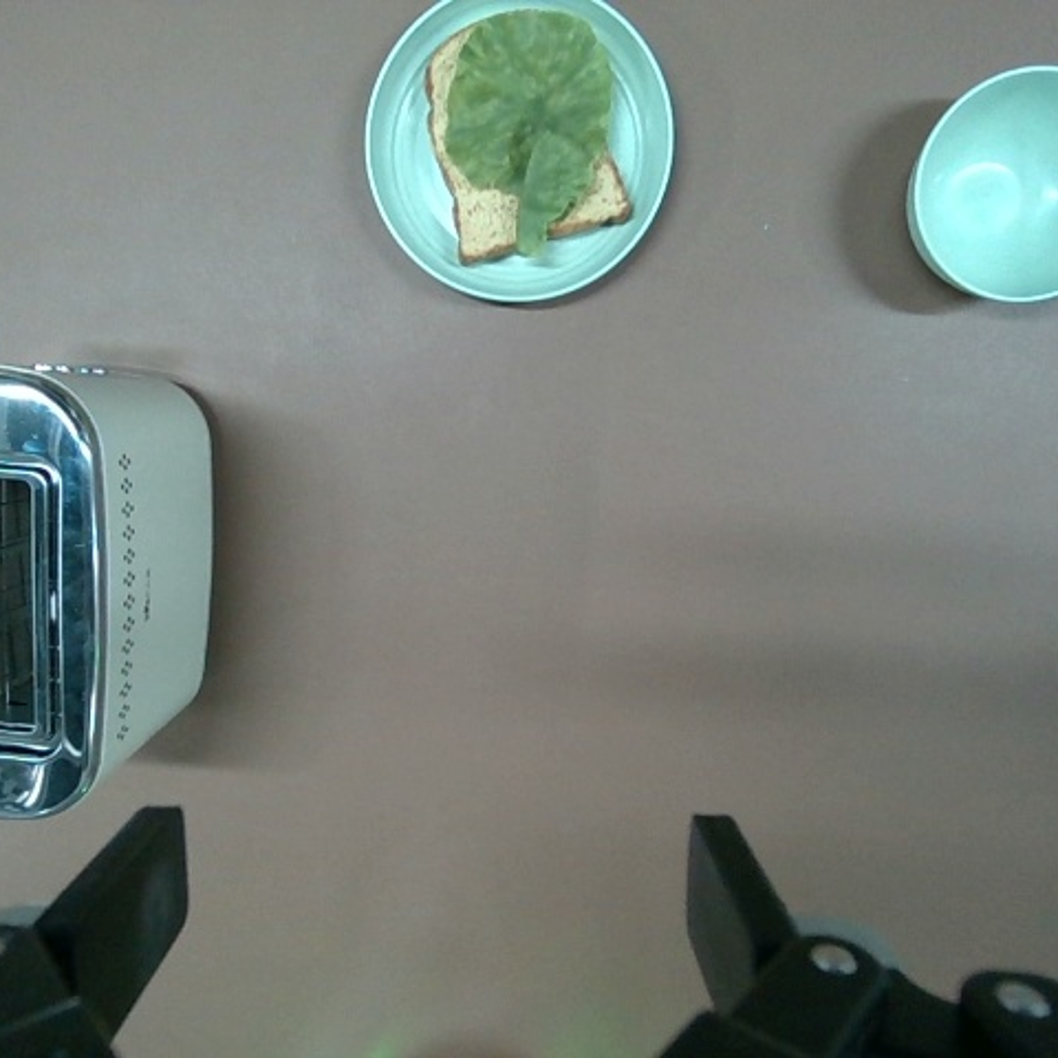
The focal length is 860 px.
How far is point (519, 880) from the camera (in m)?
0.656
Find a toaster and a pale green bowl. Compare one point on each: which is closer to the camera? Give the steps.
Toaster: at (60, 479), depth ≈ 44.2 cm
Pale green bowl: at (1026, 197), depth ≈ 54.9 cm
Depths: 44.2 < 54.9
Answer: toaster
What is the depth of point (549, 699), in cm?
63.1
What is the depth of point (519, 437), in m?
0.603
